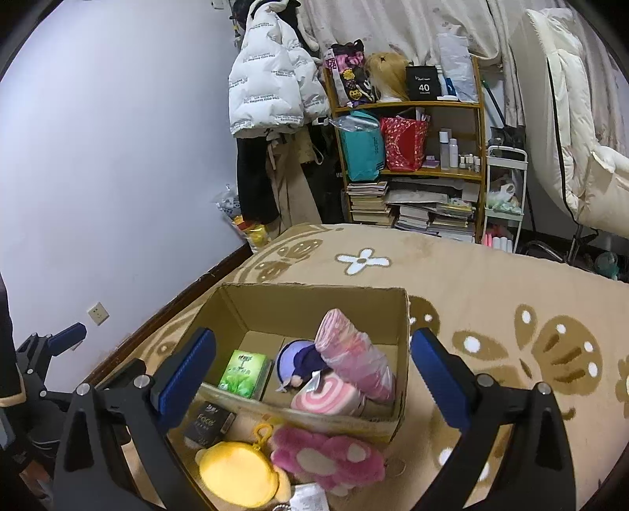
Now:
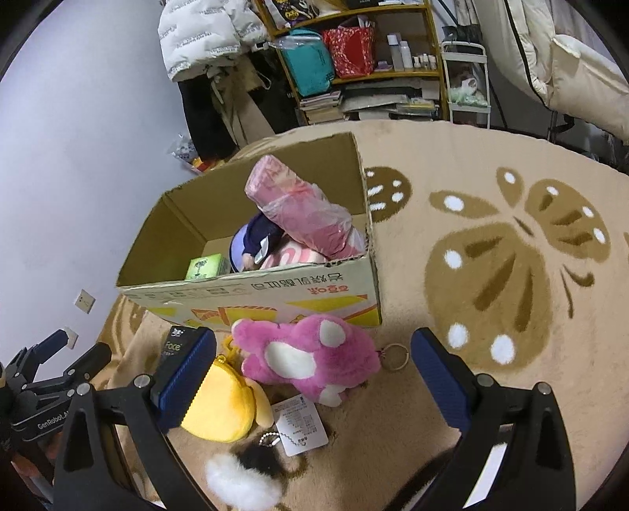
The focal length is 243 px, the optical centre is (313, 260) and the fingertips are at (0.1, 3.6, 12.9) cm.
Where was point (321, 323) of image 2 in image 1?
[350, 445]
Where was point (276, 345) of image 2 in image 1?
[308, 451]
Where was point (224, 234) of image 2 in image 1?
[268, 331]
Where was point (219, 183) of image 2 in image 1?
[278, 295]
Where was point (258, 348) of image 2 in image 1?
[294, 450]
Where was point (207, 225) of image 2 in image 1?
[254, 321]
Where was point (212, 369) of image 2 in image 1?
[247, 453]
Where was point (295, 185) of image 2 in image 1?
[352, 340]
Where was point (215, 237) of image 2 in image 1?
[258, 329]
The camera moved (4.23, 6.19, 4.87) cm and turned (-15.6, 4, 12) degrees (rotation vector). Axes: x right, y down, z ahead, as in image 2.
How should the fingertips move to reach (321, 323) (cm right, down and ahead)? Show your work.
Same point in image 1: (350, 445)
Lens distortion: too large to triangulate
Depth ≈ 15.8 cm
Right of the camera = (x - centre x) · depth / focal length = (321 - 313) · 15.8 / 243 = 0.5 cm
Down from the camera = (y - centre y) · depth / focal length = (323 - 260) · 15.8 / 243 = 4.1 cm
Offset = (right, down, depth) - fingertips = (0.5, 4.1, 15.8) - (0.1, 3.6, 12.9) = (0.4, 0.5, 2.9) cm
Is that point where the fingertips would close? no
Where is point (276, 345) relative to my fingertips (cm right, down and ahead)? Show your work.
Same point in image 1: (308, 451)
Lens distortion: too large to triangulate
Depth ≈ 17.3 cm
Right of the camera ≈ -2.8 cm
Down from the camera ≈ 6.4 cm
Offset = (right, down, depth) - fingertips = (-2.8, 6.4, 17.3) - (0.1, 3.6, 12.9) = (-2.9, 2.8, 4.4) cm
Is that point where the fingertips would close? no
